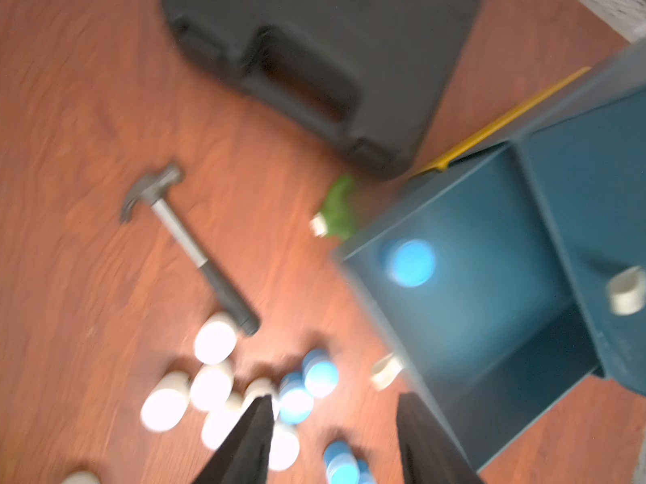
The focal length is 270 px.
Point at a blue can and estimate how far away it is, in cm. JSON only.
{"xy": [341, 466], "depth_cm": 28.9}
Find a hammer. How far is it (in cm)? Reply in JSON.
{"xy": [147, 190], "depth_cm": 24.3}
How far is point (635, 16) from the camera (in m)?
0.384
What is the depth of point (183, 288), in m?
0.270
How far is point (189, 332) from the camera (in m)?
0.274
